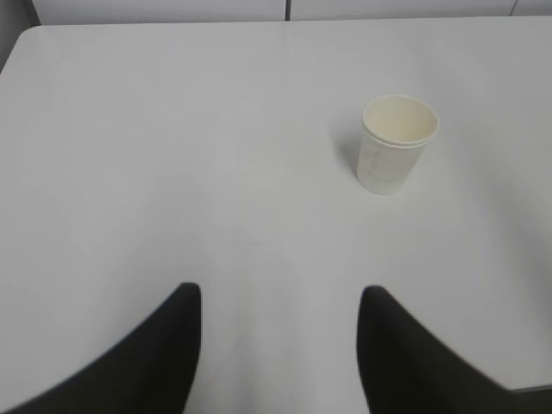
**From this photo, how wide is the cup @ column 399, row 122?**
61 millimeters

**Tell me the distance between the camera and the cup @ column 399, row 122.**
434 millimeters

